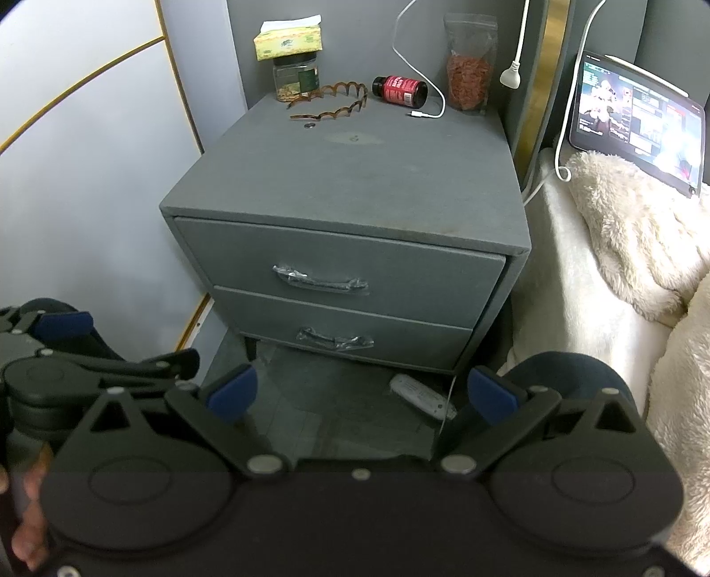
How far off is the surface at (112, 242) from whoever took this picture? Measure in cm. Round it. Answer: Roughly 46 centimeters.
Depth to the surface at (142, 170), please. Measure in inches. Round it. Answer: Its depth is about 19 inches.
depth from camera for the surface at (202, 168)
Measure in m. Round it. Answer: Maybe 0.46 meters.
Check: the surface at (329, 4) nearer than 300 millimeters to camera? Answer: No.
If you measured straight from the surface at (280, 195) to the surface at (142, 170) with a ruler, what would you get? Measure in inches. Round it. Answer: Close to 13 inches.
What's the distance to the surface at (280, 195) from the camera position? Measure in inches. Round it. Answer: Estimated at 16 inches.
